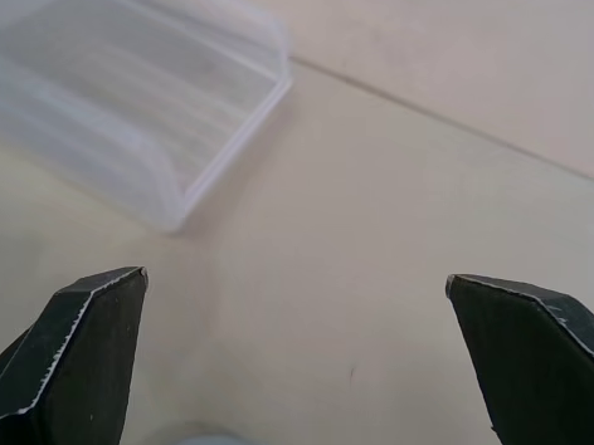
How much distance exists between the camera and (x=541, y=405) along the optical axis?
7.5cm

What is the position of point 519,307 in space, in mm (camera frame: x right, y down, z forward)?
(35, 13, 80)

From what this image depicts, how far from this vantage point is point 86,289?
2.95 inches

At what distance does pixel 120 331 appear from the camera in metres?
0.08

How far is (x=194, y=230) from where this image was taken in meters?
0.19

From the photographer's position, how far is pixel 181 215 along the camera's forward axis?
192 millimetres

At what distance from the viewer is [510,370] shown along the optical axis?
0.08 meters

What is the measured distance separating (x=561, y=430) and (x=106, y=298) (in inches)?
2.71

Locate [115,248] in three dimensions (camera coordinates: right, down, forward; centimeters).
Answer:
(-6.6, 0.9, 17.7)

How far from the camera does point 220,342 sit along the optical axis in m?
0.16

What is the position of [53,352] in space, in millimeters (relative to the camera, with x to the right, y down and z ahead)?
(-31, 17, 61)

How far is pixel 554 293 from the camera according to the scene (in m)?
0.08

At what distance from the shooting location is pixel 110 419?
75mm
